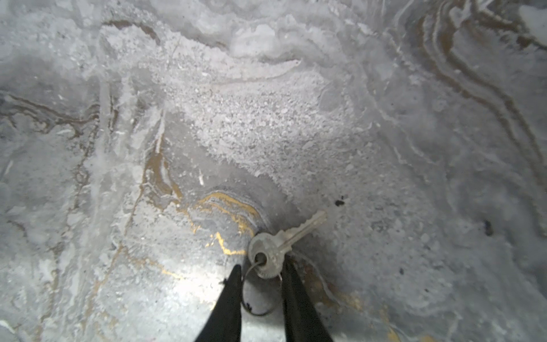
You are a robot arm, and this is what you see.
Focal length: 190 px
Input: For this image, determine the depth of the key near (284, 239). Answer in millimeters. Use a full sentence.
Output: The distance from the camera to the key near (284, 239) comes out to 98 millimetres.
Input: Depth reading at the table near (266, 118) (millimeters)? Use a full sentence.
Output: The table near (266, 118) appears at a camera distance of 100 millimetres.
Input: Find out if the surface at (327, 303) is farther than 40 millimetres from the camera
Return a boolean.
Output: true
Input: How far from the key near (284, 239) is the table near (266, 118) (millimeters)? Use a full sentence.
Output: In the real scene, the table near (266, 118) and the key near (284, 239) are separated by 59 millimetres, point to point.
